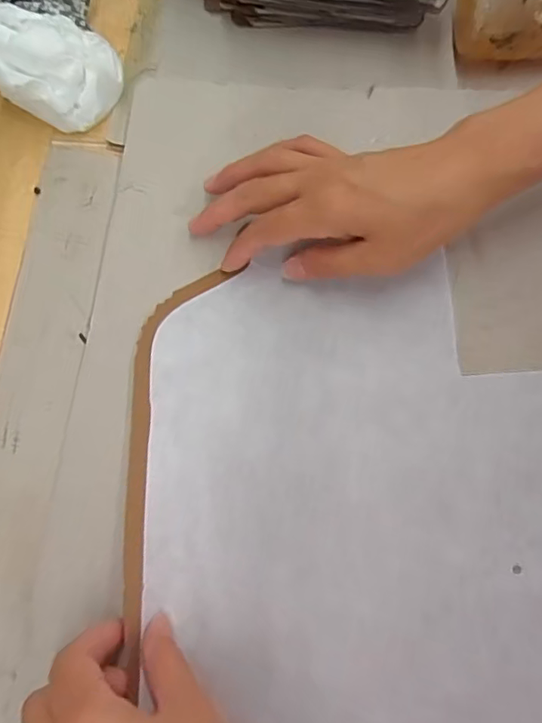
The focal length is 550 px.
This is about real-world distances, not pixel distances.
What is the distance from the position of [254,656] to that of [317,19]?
0.397 m

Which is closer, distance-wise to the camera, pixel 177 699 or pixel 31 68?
pixel 177 699

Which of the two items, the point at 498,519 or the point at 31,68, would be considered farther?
the point at 31,68

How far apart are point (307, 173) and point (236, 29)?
0.166 meters

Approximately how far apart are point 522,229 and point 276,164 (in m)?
0.157

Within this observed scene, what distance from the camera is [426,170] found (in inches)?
10.65

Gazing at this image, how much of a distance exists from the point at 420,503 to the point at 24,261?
28.0 cm

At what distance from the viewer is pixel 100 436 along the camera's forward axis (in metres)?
0.328

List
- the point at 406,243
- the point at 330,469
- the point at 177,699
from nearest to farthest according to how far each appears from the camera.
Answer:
1. the point at 177,699
2. the point at 406,243
3. the point at 330,469

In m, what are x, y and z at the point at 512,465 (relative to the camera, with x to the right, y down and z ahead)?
(0.131, 0.055, 0.297)

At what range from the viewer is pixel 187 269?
34.2cm

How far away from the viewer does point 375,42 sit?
371mm

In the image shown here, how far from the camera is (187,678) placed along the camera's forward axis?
25.3 centimetres

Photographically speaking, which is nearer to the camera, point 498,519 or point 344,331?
point 498,519

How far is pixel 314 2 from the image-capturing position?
13.65 inches

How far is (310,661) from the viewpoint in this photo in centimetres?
28.9

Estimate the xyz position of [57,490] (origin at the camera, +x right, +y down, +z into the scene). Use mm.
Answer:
(-122, 73, 324)

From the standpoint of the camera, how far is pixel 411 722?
0.902ft

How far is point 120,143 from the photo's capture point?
366 mm

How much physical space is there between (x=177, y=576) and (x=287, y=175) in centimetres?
22.7

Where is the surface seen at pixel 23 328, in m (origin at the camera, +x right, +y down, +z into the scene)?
(-0.151, -0.021, 0.338)

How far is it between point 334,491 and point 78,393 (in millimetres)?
163

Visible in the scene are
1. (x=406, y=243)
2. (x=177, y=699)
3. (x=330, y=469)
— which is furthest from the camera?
(x=330, y=469)
